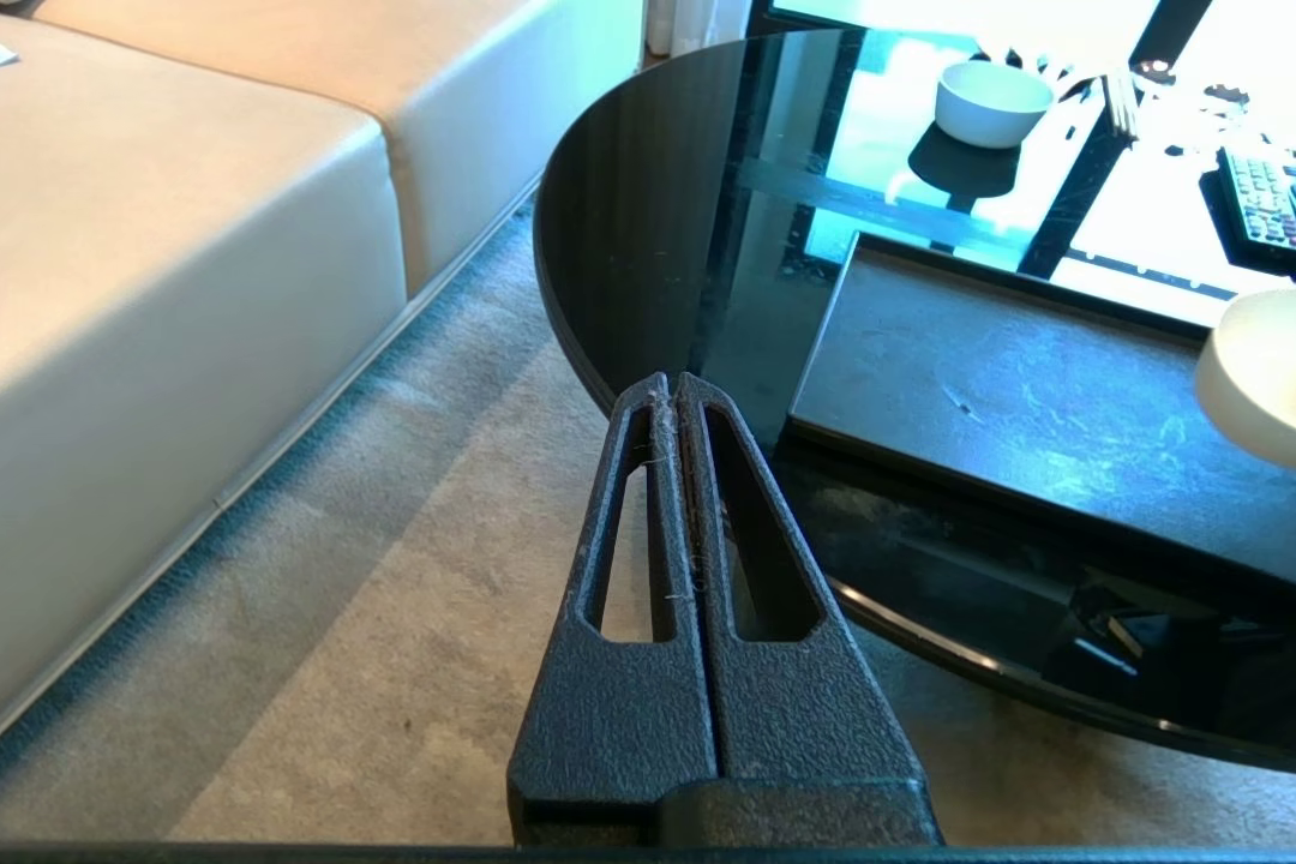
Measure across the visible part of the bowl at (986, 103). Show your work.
Actual span ≈ 10.6 cm
Edges: (936, 93), (1042, 116)
Apparent span = sqrt((1042 - 936)^2 + (116 - 93)^2) = 108 px
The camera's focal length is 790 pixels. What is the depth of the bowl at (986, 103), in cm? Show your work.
Depth = focal length * actual span / apparent span = 790 * 10.6 / 108 = 77.5 cm
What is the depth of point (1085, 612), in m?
0.438
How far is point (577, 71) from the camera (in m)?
1.339
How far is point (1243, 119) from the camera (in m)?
0.886
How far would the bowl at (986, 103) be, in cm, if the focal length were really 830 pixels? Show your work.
Depth = focal length * actual span / apparent span = 830 * 10.6 / 108 = 81.5 cm
